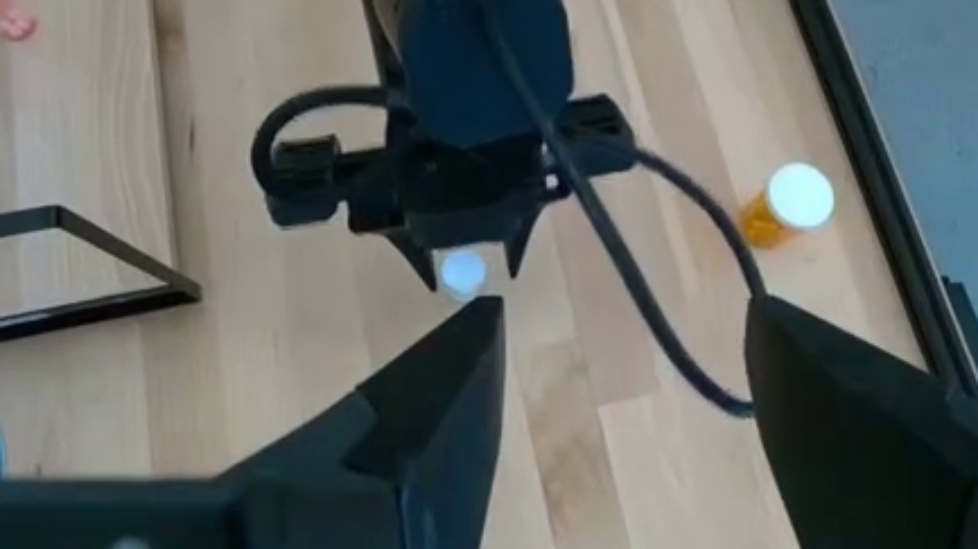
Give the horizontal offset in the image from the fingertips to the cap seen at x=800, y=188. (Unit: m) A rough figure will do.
0.16 m to the right
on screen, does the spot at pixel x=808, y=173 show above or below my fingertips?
above
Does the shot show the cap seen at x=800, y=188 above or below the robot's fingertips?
above
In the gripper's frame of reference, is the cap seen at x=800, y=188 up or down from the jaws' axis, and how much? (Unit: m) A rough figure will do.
0.10 m down
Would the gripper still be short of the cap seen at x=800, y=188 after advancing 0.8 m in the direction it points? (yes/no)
no
